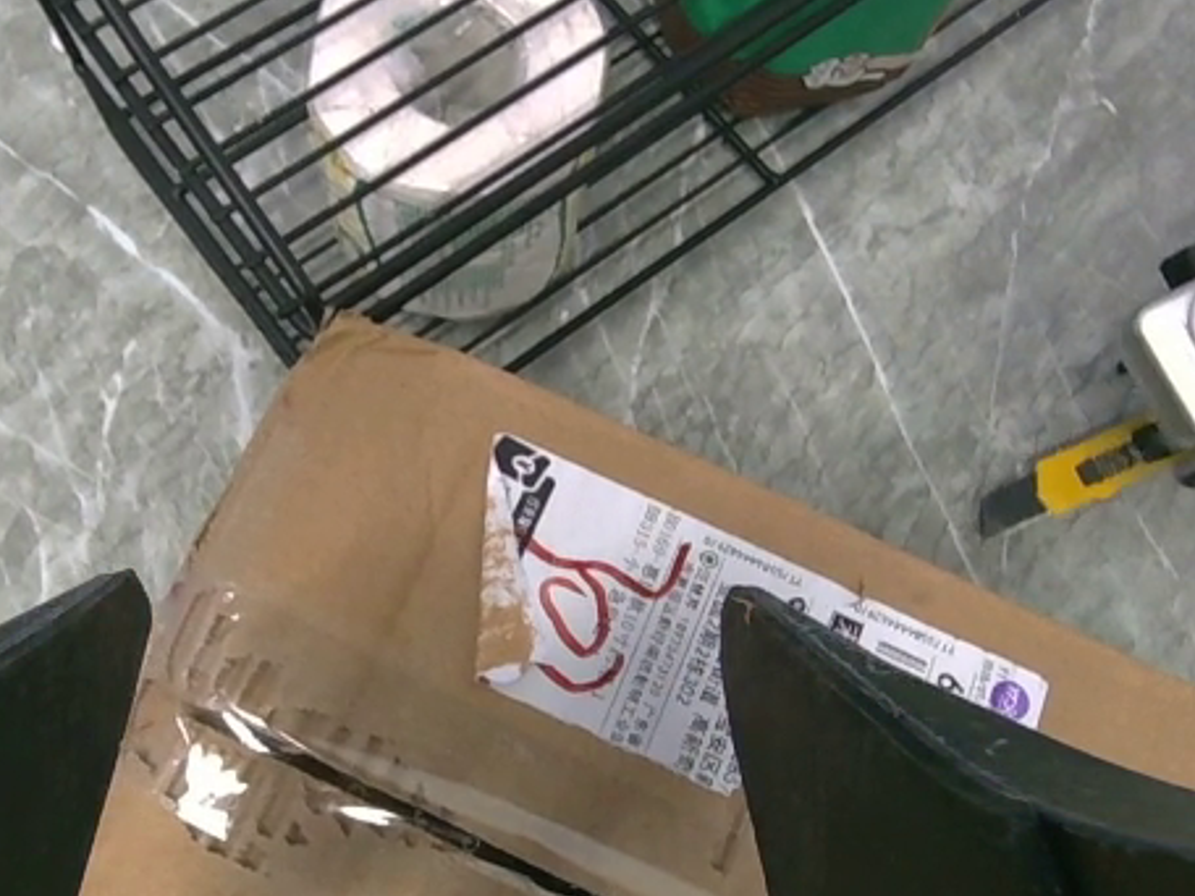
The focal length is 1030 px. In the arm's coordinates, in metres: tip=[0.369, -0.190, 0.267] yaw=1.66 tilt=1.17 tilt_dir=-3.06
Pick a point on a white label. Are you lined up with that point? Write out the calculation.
White label: pixel (632, 580)
Spot straight below the gripper: (435, 657)
Gap right in the picture ≈ 0.041 m
Gap up in the picture ≈ 0.017 m
Picture right, in the arm's axes = (cos(yaw), sin(yaw)) = (cos(1.66), sin(1.66)) = (-0.089, 0.996)
Picture up, in the arm's axes = (-sin(yaw), cos(yaw)) = (-0.996, -0.089)
Move = gap right · picture right + gap up · picture up = 0.041 · (-0.089, 0.996) + 0.017 · (-0.996, -0.089) = (-0.021, 0.039) m
New position = tip + move = (0.369, -0.190) + (-0.021, 0.039) = (0.348, -0.151) m
Distance to move = √((-0.021)² + 0.039²) = 0.044 m
Lined up (within 0.02 m)? 0.044 ≥ 0.02, so no
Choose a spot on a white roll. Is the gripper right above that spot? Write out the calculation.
White roll: pixel (370, 103)
Spot straight below the gripper: (435, 657)
Gap right in the picture ≈ -0.026 m
Gap up in the picture ≈ 0.186 m
Picture right, in the arm's axes = (cos(yaw), sin(yaw)) = (cos(1.66), sin(1.66)) = (-0.089, 0.996)
Picture up, in the arm's axes = (-sin(yaw), cos(yaw)) = (-0.996, -0.089)
Move = gap right · picture right + gap up · picture up = -0.026 · (-0.089, 0.996) + 0.186 · (-0.996, -0.089) = (-0.183, -0.042) m
New position = tip + move = (0.369, -0.190) + (-0.183, -0.042) = (0.186, -0.232) m
Distance to move = √((-0.183)² + (-0.042)²) = 0.188 m
Lined up (within 0.02 m)? 0.188 ≥ 0.02, so no
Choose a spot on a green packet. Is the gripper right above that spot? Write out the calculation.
Green packet: pixel (887, 24)
Spot straight below the gripper: (435, 657)
Gap right in the picture ≈ 0.164 m
Gap up in the picture ≈ 0.253 m
Picture right, in the arm's axes = (cos(yaw), sin(yaw)) = (cos(1.66), sin(1.66)) = (-0.089, 0.996)
Picture up, in the arm's axes = (-sin(yaw), cos(yaw)) = (-0.996, -0.089)
Move = gap right · picture right + gap up · picture up = 0.164 · (-0.089, 0.996) + 0.253 · (-0.996, -0.089) = (-0.267, 0.141) m
New position = tip + move = (0.369, -0.190) + (-0.267, 0.141) = (0.102, -0.049) m
Distance to move = √((-0.267)² + 0.141²) = 0.302 m
Lined up (within 0.02 m)? 0.302 ≥ 0.02, so no
